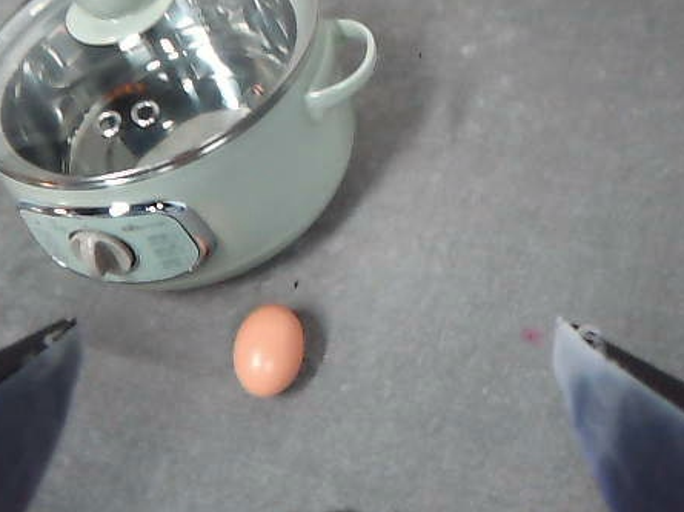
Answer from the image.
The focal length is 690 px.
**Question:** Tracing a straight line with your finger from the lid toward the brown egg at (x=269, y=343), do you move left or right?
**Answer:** Right

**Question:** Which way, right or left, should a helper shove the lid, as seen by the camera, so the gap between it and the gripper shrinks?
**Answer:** Right

